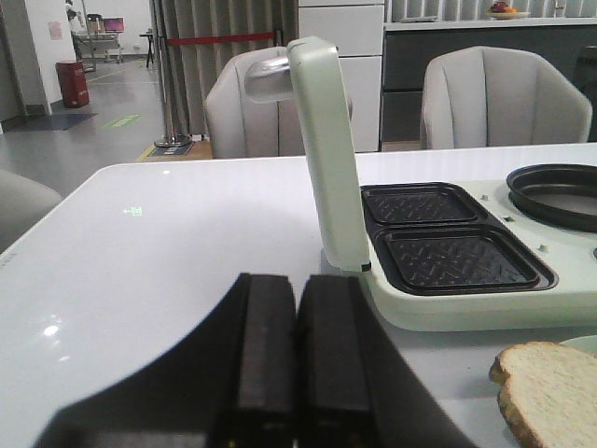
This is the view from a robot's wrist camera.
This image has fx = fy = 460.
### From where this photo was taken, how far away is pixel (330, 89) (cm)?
That's 30.0 centimetres.

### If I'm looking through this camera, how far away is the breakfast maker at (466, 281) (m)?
0.385 metres.

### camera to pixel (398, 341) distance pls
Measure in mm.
Pixel (398, 341) sits about 395 millimetres away.

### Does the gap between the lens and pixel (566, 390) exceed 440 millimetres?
no

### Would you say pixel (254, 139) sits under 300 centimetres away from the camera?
yes

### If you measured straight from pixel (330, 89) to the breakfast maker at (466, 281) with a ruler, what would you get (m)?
Close to 0.203 metres.

